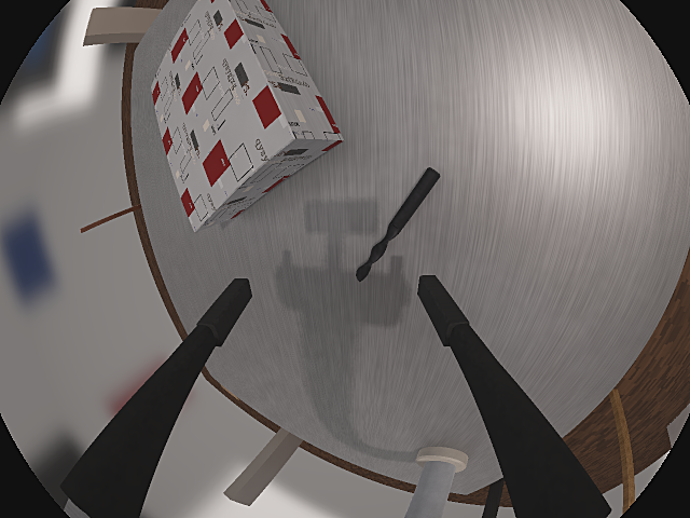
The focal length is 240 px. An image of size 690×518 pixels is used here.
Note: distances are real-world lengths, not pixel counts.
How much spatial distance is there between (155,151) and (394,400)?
0.579 meters

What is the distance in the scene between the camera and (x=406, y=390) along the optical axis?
24.1 centimetres

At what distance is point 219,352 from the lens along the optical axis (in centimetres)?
51.4

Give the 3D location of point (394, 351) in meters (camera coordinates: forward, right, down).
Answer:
(0.224, 0.050, 0.094)

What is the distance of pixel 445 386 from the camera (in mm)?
212

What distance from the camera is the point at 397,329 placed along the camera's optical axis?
0.692ft

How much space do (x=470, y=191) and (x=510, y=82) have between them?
0.082 metres

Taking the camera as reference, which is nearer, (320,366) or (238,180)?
(238,180)

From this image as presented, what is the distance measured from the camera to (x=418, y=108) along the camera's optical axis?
5.05 inches

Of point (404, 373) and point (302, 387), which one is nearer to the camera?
point (404, 373)

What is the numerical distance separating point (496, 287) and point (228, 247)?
1.009ft

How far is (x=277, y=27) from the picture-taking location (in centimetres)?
12.8

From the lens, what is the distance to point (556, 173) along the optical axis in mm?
100

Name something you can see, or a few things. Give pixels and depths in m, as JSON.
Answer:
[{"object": "box", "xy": [236, 109], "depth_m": 0.124}]

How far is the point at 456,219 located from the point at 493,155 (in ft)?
0.168

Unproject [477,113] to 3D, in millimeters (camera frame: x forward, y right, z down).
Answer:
(112, 83, -92)

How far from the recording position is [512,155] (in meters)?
0.112

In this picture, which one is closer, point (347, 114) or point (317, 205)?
point (347, 114)
